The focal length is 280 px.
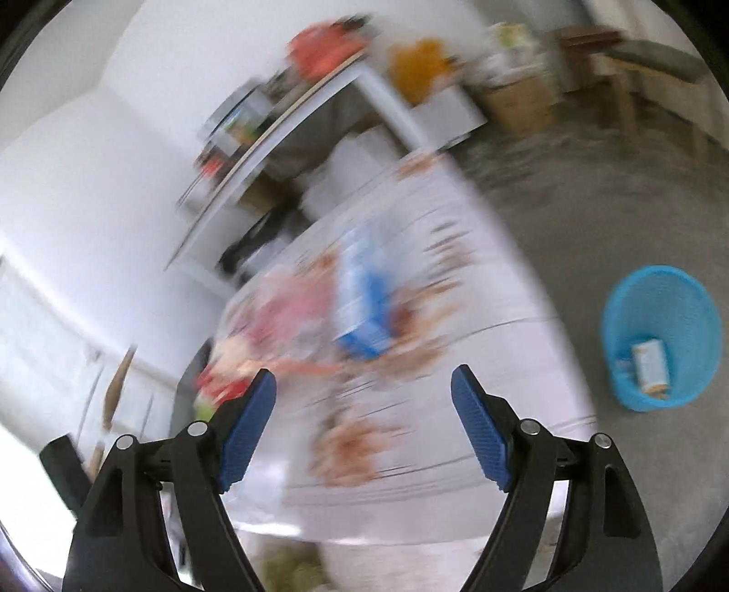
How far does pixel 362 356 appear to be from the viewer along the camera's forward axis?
0.280 metres

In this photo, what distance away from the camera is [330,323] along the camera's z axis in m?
0.322

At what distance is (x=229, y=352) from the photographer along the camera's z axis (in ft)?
1.109

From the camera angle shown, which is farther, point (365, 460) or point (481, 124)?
point (481, 124)

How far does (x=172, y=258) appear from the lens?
1.072m

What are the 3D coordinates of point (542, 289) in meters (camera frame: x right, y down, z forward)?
(0.500, -0.031, 0.655)

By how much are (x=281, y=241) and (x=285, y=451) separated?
104.2cm

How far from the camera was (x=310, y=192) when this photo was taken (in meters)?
1.214

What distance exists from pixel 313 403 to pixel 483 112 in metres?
1.644

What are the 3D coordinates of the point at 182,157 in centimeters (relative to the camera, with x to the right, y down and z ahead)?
(-153.4, -122.9, 180.5)

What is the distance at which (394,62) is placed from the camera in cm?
106.0

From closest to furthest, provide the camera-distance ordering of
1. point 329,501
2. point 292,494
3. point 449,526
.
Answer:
point 449,526
point 329,501
point 292,494

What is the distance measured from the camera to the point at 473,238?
28.2 cm

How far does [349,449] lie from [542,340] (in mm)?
190

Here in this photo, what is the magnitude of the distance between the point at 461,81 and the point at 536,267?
1.201m

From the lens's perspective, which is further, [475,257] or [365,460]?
[475,257]

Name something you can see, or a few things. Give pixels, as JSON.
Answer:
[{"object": "small carton", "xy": [651, 366]}, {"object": "blue basket", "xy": [662, 339]}]

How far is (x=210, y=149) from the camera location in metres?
0.757
